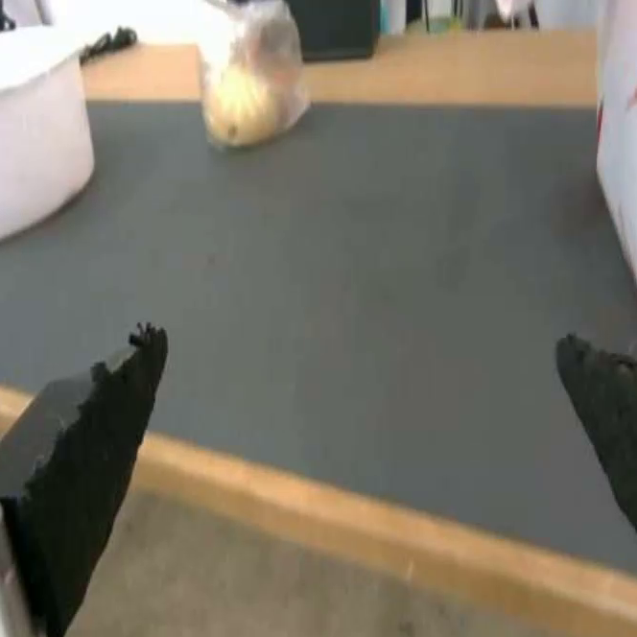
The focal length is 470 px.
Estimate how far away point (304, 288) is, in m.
0.345
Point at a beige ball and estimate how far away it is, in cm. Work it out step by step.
Position in the image: (239, 102)
Edge pixels: (203, 105), (278, 105)
Apparent size = 278 - 203 = 75 px
Real size ≈ 7.8 cm
Depth = focal length · real size / apparent size = 470 · 7.8 / 75 = 48.9 cm
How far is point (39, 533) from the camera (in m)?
0.073
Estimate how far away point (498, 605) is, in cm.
19.7
